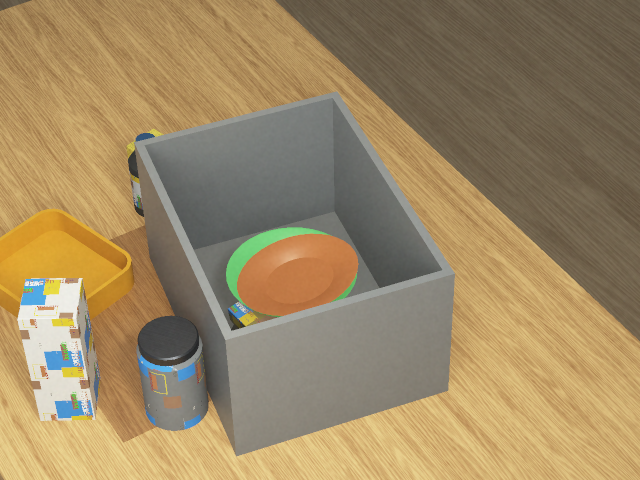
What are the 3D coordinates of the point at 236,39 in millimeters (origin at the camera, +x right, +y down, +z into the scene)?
(-145, -349, 2605)

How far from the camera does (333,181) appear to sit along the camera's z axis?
222.8 centimetres

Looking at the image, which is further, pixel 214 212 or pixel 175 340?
pixel 214 212

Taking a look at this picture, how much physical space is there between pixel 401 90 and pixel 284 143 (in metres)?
1.846

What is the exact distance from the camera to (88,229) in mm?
2194

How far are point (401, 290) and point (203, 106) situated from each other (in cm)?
74.8

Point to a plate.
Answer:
[297, 274]

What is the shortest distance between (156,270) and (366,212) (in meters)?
0.321

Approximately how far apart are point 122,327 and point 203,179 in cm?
23.9

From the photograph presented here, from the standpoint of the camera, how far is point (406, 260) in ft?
6.538

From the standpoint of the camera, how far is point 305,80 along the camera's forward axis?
2515 millimetres

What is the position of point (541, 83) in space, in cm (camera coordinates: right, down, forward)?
(58.6, -41.4, 396.2)

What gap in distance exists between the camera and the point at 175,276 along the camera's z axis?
6.629 ft

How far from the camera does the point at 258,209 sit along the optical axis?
2.209 m

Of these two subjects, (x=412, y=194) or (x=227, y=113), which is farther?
(x=227, y=113)

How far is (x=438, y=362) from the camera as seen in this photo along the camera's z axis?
77.18 inches

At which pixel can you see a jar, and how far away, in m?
(172, 373), 1.883 m

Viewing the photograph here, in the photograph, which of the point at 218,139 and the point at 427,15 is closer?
the point at 218,139

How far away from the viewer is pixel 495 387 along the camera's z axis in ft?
6.597
